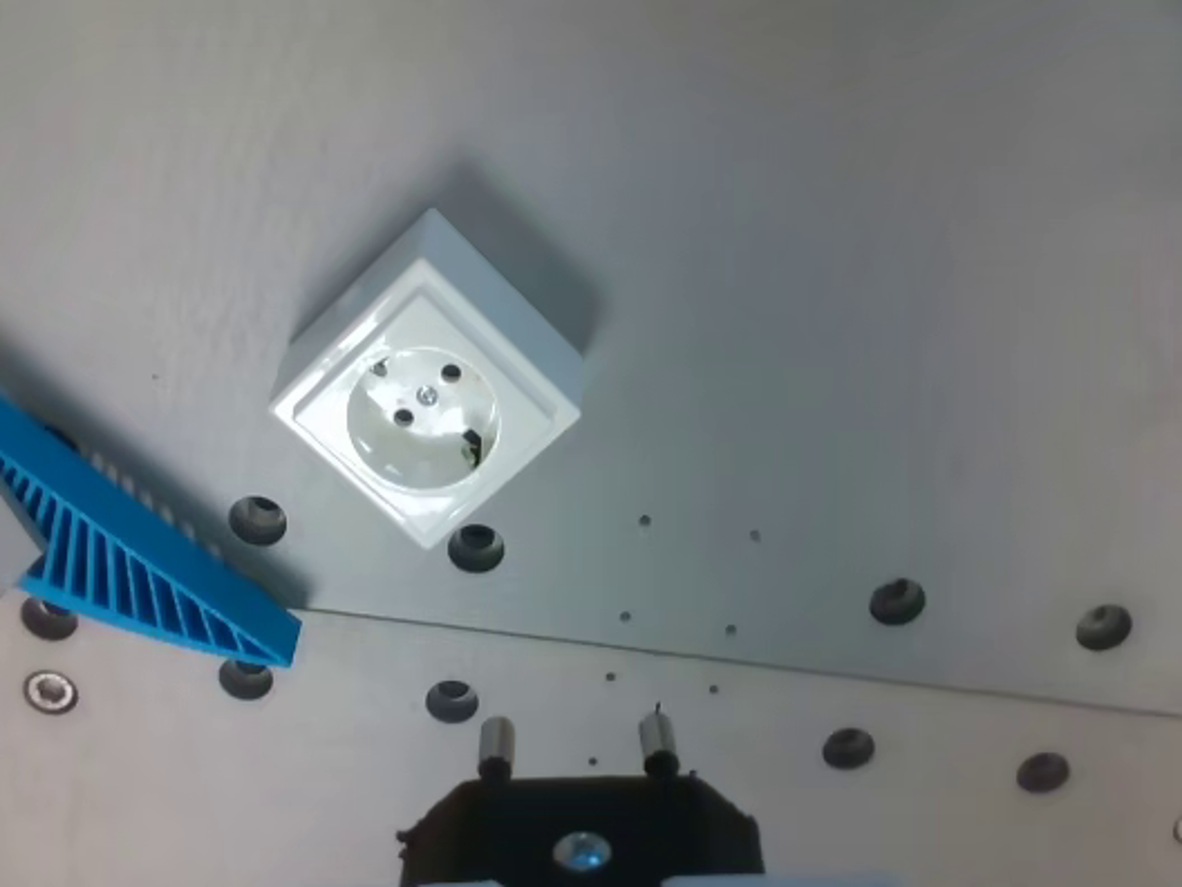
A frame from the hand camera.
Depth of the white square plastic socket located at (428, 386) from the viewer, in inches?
14.7 inches
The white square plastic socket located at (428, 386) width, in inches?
2.8 inches
